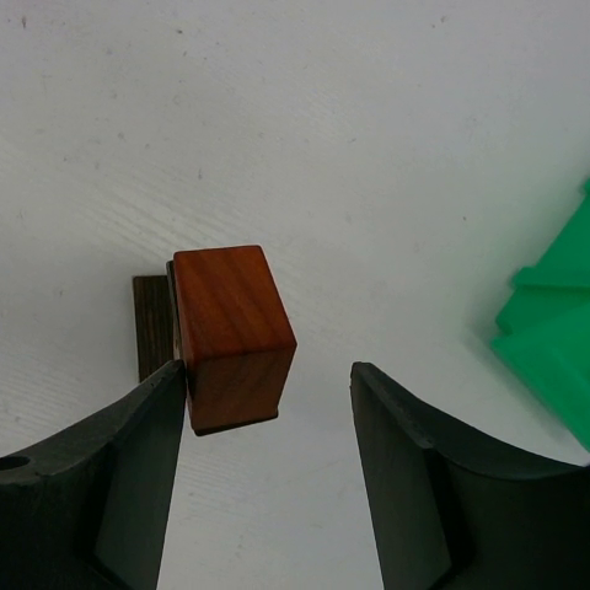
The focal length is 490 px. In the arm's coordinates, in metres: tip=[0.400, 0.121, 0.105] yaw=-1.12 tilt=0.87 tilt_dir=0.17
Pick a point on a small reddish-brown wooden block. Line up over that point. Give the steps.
Small reddish-brown wooden block: at (239, 344)
Where the gripper would land: (273, 360)
Error right in the picture ≈ -0.014 m
Error up in the picture ≈ 0.008 m
Picture right, in the arm's axes = (cos(yaw), sin(yaw)) = (cos(-1.12), sin(-1.12)) = (0.436, -0.900)
Picture up, in the arm's axes = (-sin(yaw), cos(yaw)) = (0.900, 0.436)
Move = error right · picture right + error up · picture up = -0.014 · (0.436, -0.900) + 0.008 · (0.900, 0.436) = (0.001, 0.016) m
Goal = tip + move = (0.400, 0.121) + (0.001, 0.016) = (0.401, 0.137) m
Length of the move = √(0.001² + 0.016²) = 0.016 m
Already lined up (within 0.02 m)? 0.016 < 0.02, so yes
